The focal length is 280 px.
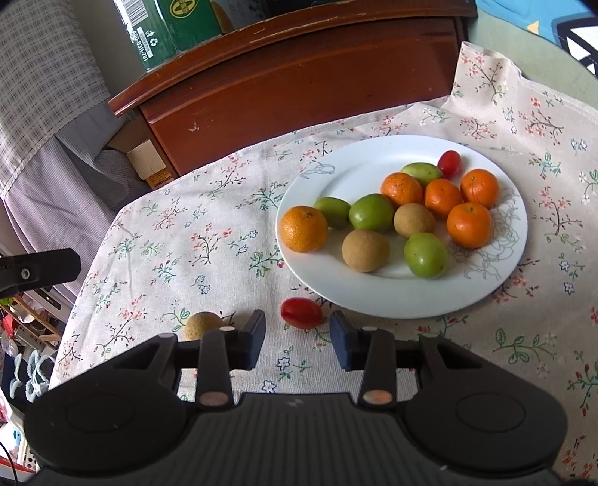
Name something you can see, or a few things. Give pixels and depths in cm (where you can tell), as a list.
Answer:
- flowered cloth (194, 239): 28.0 cm
- pale brown fruit (204, 324)
- white plate (348, 291): 16.7 cm

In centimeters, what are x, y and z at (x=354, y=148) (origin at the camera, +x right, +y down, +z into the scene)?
(6.2, -10.5, 26.9)

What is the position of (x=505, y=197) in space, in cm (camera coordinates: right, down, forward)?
(16.6, -4.2, 17.1)

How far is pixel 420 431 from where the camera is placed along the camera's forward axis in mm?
43

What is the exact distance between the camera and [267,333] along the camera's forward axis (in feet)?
0.59

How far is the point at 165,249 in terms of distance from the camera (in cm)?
28.4

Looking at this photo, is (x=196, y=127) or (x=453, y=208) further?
(x=196, y=127)

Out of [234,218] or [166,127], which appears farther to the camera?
[166,127]

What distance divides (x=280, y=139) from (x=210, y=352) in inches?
12.53

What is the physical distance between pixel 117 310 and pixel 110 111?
513 mm

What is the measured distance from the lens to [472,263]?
151mm

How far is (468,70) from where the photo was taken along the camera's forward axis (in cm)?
22.5

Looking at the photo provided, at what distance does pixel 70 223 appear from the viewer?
0.45 meters

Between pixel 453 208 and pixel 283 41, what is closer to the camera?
pixel 453 208

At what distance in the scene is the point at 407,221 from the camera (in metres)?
0.17

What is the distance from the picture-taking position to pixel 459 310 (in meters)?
0.14

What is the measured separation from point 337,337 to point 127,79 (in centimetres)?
85.8

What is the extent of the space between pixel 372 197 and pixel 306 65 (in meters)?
0.20
